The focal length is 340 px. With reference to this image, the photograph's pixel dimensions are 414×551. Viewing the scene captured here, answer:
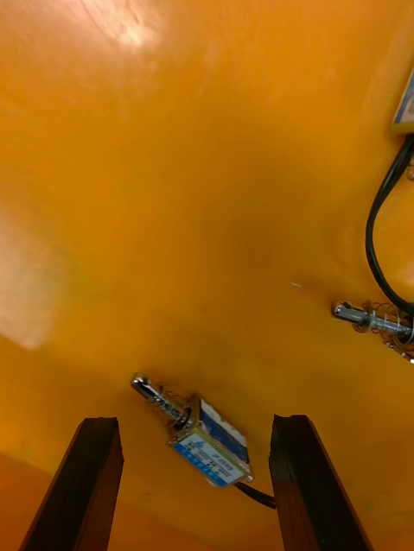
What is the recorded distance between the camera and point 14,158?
8.5cm

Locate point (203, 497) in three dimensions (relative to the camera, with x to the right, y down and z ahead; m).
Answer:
(-0.001, 0.094, 0.144)

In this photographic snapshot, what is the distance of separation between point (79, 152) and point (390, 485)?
174mm

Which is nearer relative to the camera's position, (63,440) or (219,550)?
(63,440)

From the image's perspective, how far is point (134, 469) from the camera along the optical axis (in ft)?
0.444

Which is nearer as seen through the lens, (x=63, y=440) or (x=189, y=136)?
(x=189, y=136)

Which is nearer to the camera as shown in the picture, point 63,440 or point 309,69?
point 309,69

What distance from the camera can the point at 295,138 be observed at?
0.087 metres

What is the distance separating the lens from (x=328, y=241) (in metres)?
0.098

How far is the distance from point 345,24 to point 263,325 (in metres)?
0.082

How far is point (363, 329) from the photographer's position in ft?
0.325

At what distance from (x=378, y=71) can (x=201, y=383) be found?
0.104 metres

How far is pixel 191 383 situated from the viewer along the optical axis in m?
0.118

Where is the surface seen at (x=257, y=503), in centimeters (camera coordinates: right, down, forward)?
(2.2, 9.8, 14.8)

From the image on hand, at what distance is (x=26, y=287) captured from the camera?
101 millimetres

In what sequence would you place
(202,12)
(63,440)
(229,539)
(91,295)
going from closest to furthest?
(202,12)
(91,295)
(63,440)
(229,539)

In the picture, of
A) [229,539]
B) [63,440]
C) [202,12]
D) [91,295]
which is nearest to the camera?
[202,12]

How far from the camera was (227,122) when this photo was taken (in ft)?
0.276

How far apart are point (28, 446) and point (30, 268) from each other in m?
0.075

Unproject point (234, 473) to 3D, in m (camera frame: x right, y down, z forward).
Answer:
(0.009, 0.067, 0.115)

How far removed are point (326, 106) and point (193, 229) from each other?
0.046 meters

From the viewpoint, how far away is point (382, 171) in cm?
9.1

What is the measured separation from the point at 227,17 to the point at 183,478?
155 mm
